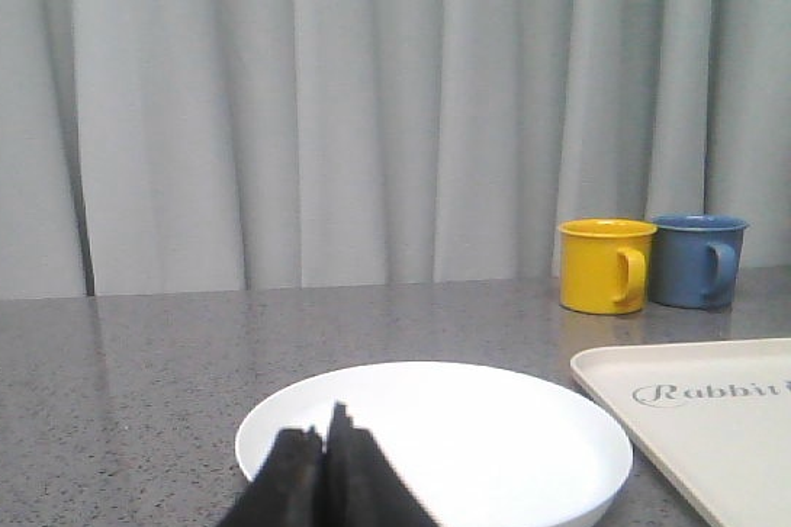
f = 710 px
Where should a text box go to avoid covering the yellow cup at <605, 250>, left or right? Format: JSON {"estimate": "left"}
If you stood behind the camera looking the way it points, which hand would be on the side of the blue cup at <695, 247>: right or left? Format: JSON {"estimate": "right"}
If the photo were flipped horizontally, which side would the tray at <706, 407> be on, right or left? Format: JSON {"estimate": "left"}
